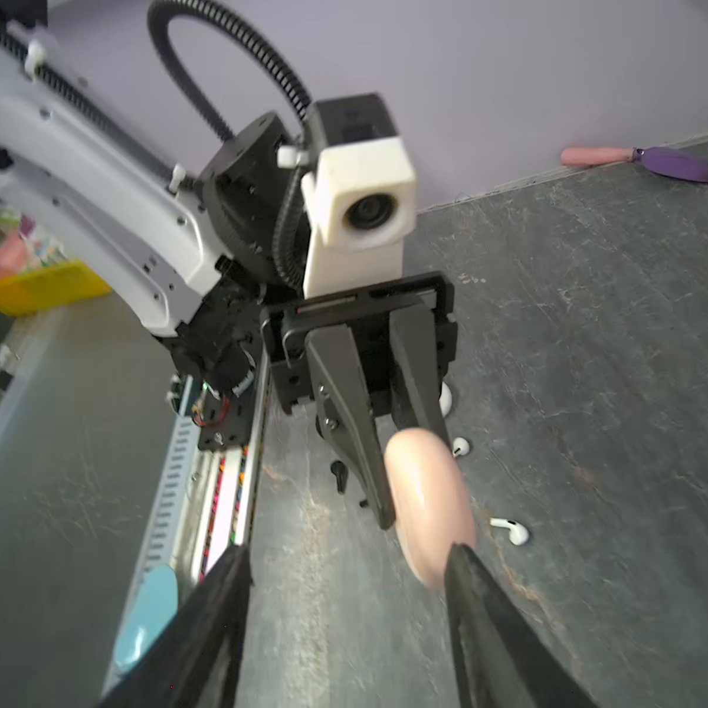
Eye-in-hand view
**Question:** Which direction and how far sideways to align the fingertips with the white earbud seen at (515, 529), in centimeters? Round it. Number only. Positive means right.
**Answer:** 16

**Question:** distance camera the peach charging case seen at (428, 502)
Answer in centimeters. Round it. Number only.
**Answer:** 13

**Question:** Ignoring left-right and up-down, how far ahead of the fingers along the tool axis is the white earbud seen at (515, 529), in centimeters? Round it. Number only.
**Answer:** 18

**Question:** how far left or right do the fingers have to go to be in line with the peach charging case seen at (428, 502)
Answer in centimeters. Round it. Number only. Use signs: + is right.
**Answer:** 3

